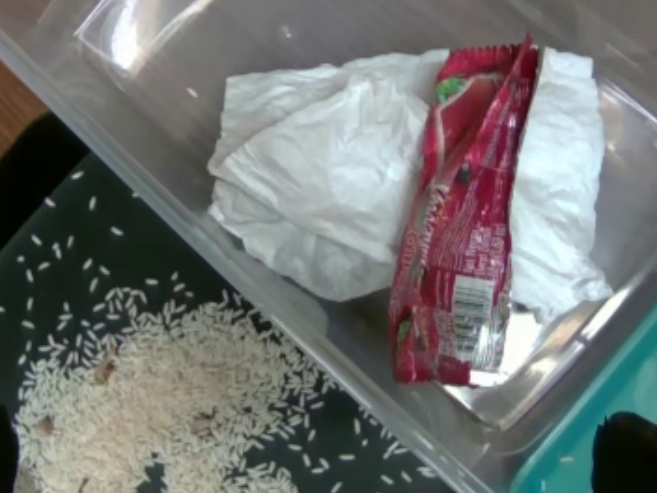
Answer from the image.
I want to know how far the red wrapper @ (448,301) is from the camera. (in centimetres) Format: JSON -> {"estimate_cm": 24}
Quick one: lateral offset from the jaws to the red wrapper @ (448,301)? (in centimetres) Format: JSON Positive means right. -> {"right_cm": 6}
